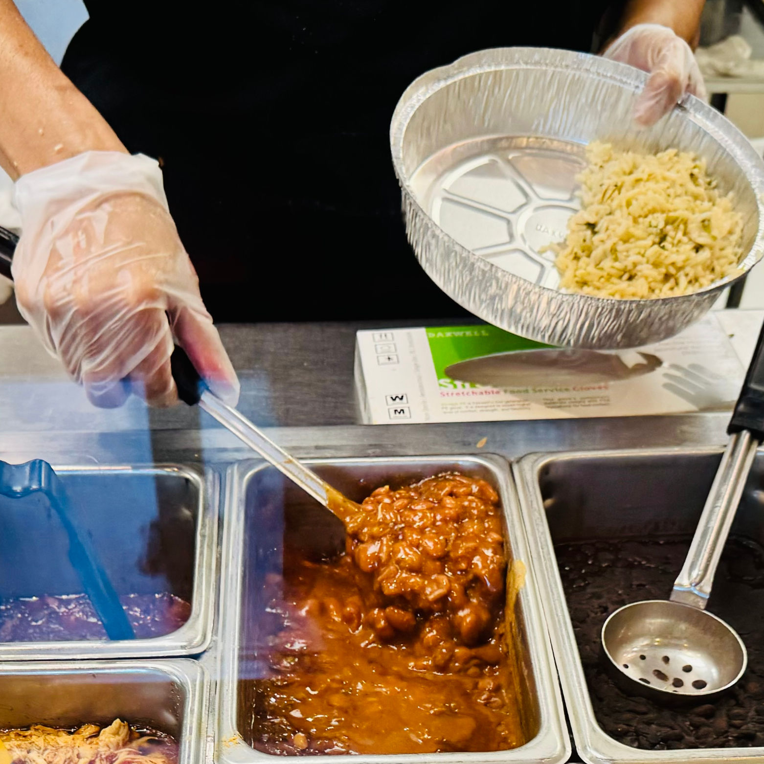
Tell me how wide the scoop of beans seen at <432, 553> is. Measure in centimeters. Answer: Close to 8.2 centimeters.
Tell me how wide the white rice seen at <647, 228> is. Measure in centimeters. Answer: Close to 11.9 centimeters.
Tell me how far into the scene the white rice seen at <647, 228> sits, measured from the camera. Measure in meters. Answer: Roughly 0.784 meters from the viewpoint.
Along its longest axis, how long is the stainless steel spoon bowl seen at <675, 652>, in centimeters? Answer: It measures roughly 8.4 centimeters.
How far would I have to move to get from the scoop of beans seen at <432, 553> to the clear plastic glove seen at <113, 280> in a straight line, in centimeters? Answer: 23.6 centimeters
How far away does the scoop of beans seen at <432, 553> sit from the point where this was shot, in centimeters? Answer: 72.9 centimeters.
